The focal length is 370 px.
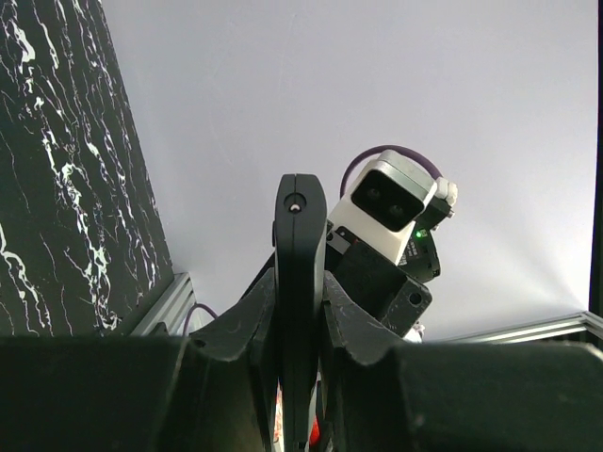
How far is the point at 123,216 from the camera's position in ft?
1.843

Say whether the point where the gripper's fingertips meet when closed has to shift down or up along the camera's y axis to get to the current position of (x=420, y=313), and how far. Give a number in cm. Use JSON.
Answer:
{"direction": "down", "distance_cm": 3.2}

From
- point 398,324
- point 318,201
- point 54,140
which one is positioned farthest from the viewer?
point 54,140

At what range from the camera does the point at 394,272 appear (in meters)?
0.239

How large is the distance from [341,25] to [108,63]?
0.430 m

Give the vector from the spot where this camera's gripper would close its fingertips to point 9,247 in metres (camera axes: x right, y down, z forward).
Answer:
(-0.262, -0.003, 0.178)

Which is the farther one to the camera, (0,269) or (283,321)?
(0,269)

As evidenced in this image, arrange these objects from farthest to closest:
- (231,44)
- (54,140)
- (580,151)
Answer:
(580,151) → (231,44) → (54,140)

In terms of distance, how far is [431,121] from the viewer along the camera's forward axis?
76.3 cm

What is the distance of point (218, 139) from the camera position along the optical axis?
75.3 cm

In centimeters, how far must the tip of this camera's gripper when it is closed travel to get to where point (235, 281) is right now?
70.6

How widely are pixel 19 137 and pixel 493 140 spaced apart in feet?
2.659

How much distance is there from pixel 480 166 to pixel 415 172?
650mm

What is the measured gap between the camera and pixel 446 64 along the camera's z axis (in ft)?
2.412

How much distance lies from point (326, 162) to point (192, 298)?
0.419m

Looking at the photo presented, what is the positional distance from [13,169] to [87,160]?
0.137 m

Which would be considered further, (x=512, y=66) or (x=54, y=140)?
(x=512, y=66)

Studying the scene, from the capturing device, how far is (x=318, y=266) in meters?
0.097

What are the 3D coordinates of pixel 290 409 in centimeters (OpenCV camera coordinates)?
(-0.4, 5.8, 11.9)

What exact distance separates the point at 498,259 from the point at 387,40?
1.783 ft

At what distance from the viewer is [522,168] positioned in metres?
0.795

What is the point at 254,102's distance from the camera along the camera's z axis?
29.11 inches

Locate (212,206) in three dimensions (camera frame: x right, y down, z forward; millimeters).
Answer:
(-194, -49, 787)

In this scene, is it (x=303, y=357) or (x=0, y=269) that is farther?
(x=0, y=269)

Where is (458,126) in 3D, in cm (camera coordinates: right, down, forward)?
(32.7, -21.6, 76.7)

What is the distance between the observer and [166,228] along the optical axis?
2.602ft

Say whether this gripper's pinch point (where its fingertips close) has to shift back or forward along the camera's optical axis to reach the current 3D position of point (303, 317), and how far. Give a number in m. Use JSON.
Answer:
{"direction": "back", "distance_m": 0.049}
